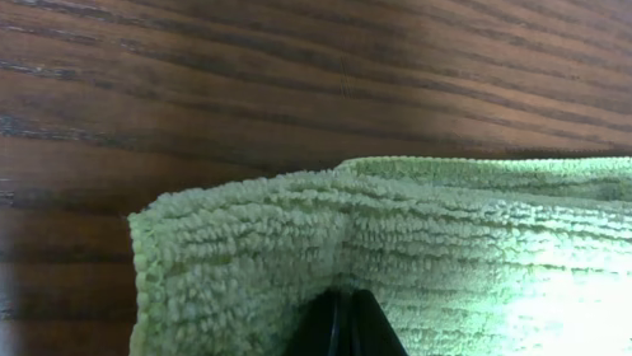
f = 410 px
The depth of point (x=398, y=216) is 0.09m.
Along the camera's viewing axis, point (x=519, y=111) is 0.12m out.
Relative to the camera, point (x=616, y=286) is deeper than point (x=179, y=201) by 0.03m.
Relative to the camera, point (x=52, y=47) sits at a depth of 0.08m.
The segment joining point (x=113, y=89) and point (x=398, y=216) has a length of 0.06m.
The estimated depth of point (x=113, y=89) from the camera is 0.08m.
